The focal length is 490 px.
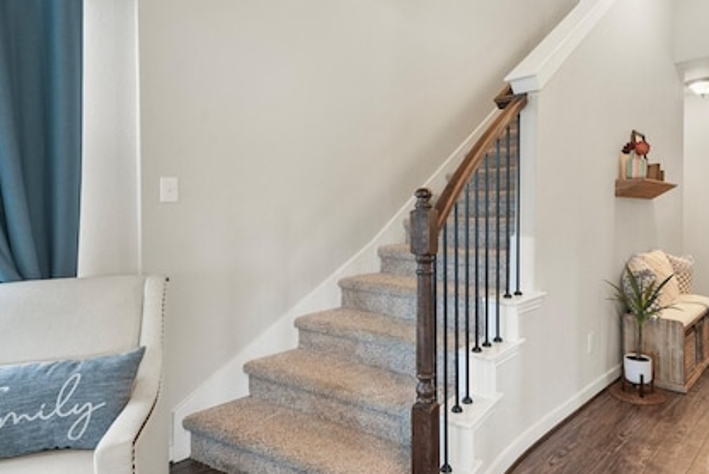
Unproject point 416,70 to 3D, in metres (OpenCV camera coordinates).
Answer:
(0.46, -1.21, 3.50)

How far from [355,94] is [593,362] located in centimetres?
230

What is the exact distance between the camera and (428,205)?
1.75 metres

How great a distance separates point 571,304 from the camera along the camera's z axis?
2.76m

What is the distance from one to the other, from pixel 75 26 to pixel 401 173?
6.60 ft

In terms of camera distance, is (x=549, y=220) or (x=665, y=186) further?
(x=665, y=186)

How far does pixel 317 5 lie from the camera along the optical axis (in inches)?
113

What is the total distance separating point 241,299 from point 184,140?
0.86 metres

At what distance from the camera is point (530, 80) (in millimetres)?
2351

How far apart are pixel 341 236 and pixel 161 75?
4.36 feet

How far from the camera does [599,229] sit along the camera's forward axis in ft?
9.90

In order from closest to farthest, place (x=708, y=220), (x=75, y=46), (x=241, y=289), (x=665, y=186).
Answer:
(x=75, y=46)
(x=241, y=289)
(x=665, y=186)
(x=708, y=220)

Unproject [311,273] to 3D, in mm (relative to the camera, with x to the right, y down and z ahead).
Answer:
(-236, 210, 3022)

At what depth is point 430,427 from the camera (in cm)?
178

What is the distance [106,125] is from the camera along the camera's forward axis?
2344mm

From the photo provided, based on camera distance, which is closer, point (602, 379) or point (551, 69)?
point (551, 69)

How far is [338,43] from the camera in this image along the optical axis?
3002 millimetres

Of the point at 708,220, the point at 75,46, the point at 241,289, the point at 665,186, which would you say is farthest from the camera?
the point at 708,220

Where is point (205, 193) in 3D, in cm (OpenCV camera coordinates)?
(-71, -22, 257)

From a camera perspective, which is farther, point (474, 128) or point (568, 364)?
point (474, 128)

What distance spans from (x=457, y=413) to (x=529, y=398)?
24.9 inches

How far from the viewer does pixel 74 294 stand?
207cm

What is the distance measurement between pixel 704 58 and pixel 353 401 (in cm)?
417
